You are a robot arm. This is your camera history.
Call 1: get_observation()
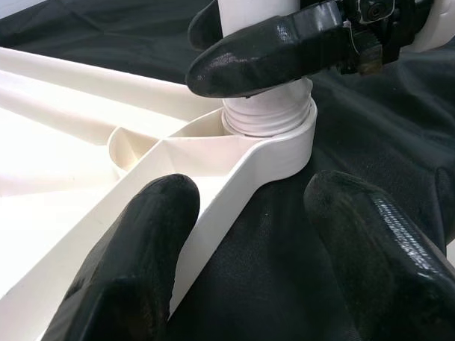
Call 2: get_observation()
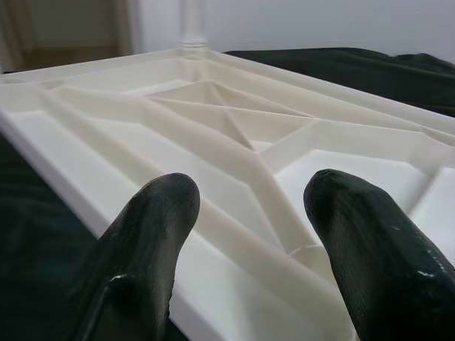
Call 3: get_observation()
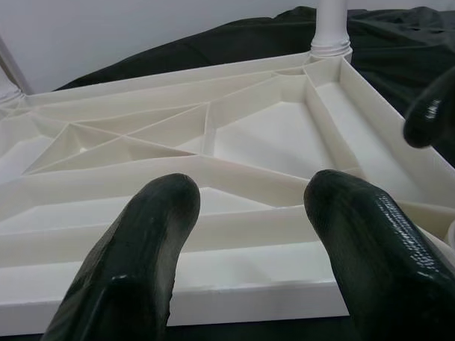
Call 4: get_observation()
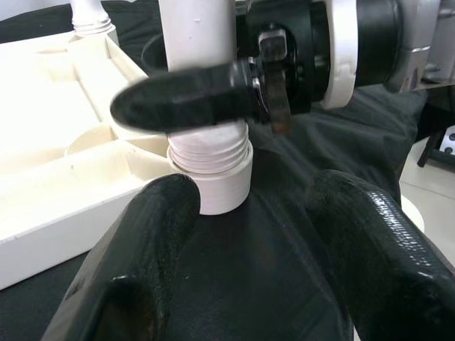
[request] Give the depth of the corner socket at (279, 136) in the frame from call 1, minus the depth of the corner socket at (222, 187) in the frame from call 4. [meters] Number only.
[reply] -0.025
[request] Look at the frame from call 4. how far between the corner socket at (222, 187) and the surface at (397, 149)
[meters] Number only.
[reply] 0.156
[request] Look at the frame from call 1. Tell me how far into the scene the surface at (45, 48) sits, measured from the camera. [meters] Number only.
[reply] 0.331
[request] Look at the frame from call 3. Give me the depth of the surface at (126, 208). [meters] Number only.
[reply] 0.075
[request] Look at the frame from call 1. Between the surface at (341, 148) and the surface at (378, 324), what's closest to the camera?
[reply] surface at (378, 324)
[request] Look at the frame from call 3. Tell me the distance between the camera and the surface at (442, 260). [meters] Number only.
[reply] 0.059
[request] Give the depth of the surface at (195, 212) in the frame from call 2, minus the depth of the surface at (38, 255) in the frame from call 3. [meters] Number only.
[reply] -0.084
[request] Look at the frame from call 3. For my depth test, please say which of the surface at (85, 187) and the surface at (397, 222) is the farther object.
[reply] surface at (85, 187)
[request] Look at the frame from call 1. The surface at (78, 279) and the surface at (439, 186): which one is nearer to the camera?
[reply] surface at (78, 279)
